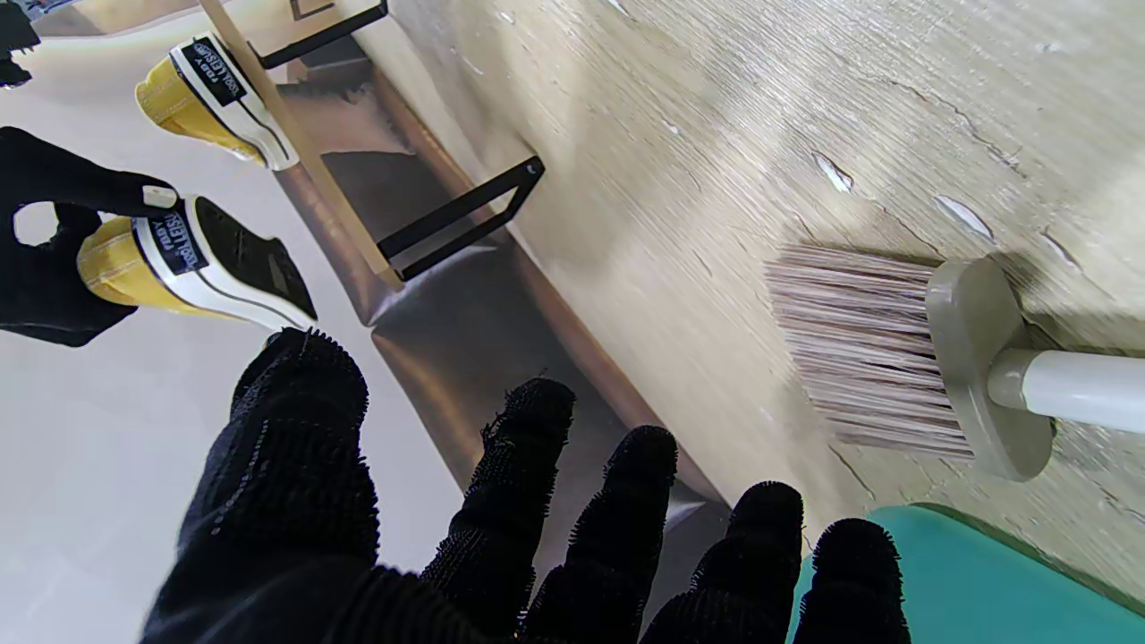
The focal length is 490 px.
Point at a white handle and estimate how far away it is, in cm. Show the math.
Position in the image: (1073, 385)
Edges: (1081, 421), (1088, 355)
Size in pixels = √((1088 - 1081)² + (421 - 355)²) = 66 px
Actual size ≈ 1.7 cm
Distance = focal length · actual size / size in pixels = 490 · 1.7 / 66 = 12.6 cm
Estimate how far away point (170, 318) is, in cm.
58.4
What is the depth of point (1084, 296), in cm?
12.5
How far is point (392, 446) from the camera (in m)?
0.511
